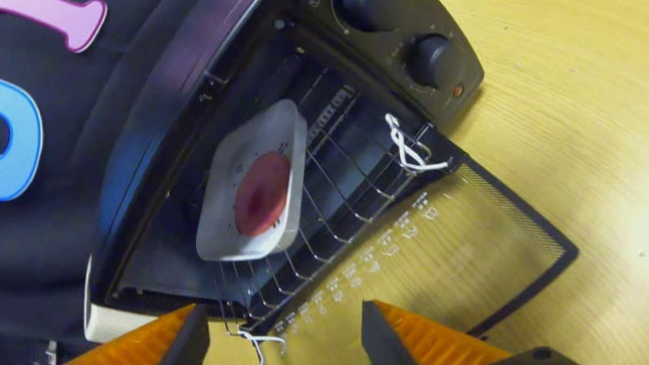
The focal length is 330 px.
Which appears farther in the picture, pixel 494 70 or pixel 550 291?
pixel 494 70

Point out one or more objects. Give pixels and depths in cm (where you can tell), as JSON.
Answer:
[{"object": "rack", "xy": [347, 172]}, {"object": "lowered toaster oven door", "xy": [436, 253], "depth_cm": 22.6}, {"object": "food", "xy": [261, 192]}]

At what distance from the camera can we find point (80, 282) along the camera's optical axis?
62.6cm

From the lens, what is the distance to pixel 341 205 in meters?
0.246

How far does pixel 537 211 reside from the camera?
18.5 cm

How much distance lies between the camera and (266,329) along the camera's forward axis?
0.288 metres

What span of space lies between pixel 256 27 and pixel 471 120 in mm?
193

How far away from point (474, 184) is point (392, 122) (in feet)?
0.280

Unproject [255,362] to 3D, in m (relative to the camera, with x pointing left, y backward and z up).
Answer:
(0.068, -0.305, -0.228)

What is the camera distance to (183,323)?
123 millimetres

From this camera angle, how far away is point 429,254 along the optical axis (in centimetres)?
22.9

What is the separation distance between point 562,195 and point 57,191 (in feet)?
2.572

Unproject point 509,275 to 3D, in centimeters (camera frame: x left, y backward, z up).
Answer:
(-11.8, -17.7, -6.6)

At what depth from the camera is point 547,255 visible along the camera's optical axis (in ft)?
0.535

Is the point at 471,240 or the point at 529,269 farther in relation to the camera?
the point at 471,240

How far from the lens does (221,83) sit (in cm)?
13.6

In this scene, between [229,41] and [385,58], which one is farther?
[385,58]

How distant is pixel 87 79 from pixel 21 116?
165 mm
